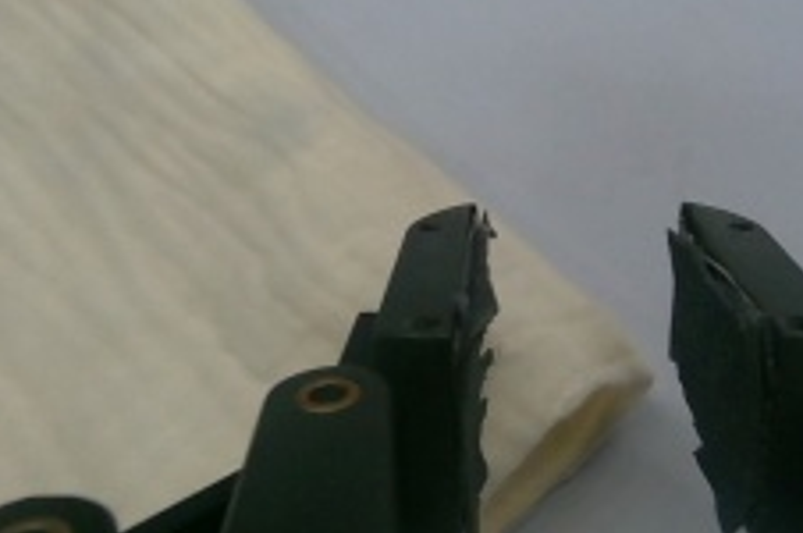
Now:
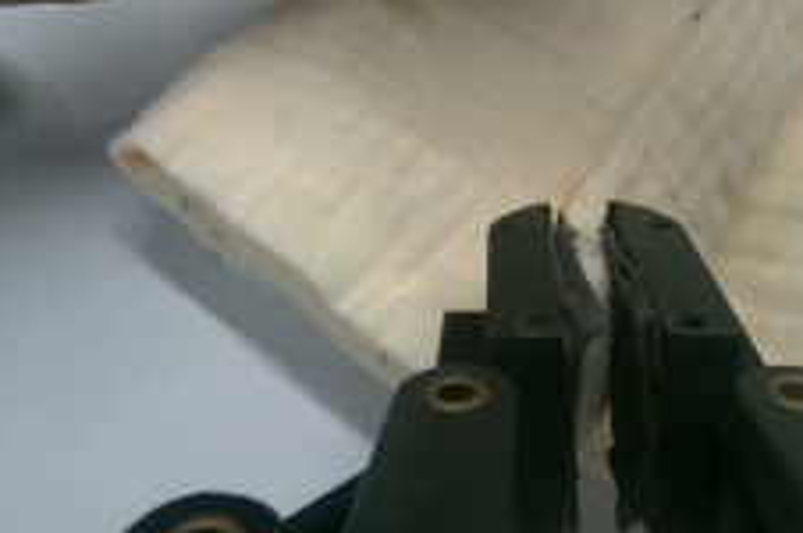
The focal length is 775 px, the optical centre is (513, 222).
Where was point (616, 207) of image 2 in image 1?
moved
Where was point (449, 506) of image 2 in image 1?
on the gripper
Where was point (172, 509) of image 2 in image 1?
on the gripper
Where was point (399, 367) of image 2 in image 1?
hidden
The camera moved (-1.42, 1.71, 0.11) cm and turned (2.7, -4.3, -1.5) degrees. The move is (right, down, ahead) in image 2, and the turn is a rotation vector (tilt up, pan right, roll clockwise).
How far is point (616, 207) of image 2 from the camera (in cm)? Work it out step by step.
In image 1: it moved, so can't triangulate
Depth ≈ 10.1 cm
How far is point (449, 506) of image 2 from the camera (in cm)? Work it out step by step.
In image 1: it moves with the camera, so can't triangulate
Depth ≈ 5.6 cm
